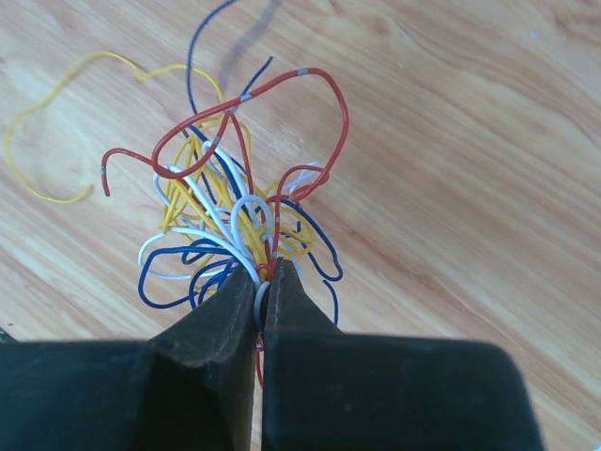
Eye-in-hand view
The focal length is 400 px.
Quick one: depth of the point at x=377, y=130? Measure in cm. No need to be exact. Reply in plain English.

Along the camera's viewing axis, the point at x=377, y=130 is 26 centimetres out.

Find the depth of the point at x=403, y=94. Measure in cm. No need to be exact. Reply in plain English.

The distance between the lens and the point at x=403, y=94 is 25 centimetres.

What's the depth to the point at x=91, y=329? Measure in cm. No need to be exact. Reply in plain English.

From where the picture was taken, the point at x=91, y=329 is about 32 centimetres away.

